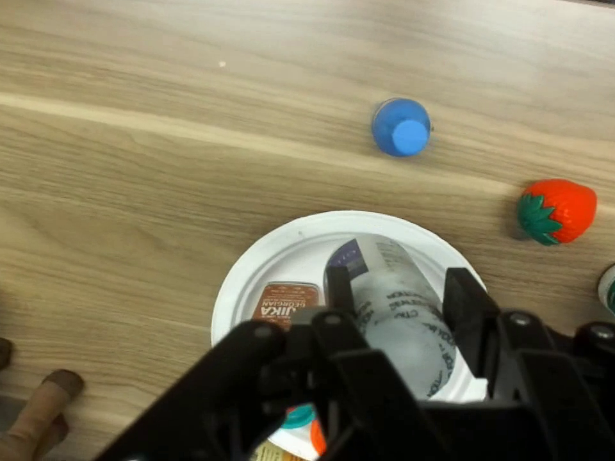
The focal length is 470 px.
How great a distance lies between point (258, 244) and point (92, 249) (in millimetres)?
140

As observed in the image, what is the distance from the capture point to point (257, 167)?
34.6cm

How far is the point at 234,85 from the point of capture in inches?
13.02

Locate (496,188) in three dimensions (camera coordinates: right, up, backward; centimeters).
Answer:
(13.4, 3.0, -33.2)

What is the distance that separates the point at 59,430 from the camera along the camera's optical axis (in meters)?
0.42

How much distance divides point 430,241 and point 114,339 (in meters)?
0.27

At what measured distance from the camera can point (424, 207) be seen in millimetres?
341

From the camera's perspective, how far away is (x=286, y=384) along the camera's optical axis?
0.383ft

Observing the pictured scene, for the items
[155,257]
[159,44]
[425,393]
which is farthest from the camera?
[155,257]

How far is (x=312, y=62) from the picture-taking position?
0.32 metres

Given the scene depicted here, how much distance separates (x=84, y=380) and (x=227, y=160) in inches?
9.48

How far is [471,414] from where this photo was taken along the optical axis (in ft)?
0.30

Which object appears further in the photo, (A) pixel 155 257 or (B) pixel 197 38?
(A) pixel 155 257

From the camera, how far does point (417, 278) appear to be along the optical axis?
178 mm

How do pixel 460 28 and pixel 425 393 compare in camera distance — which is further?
pixel 460 28

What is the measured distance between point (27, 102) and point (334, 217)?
242 mm

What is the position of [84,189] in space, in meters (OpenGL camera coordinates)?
(-0.171, 0.032, -0.365)

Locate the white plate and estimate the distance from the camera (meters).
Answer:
(261, 256), 0.346 meters
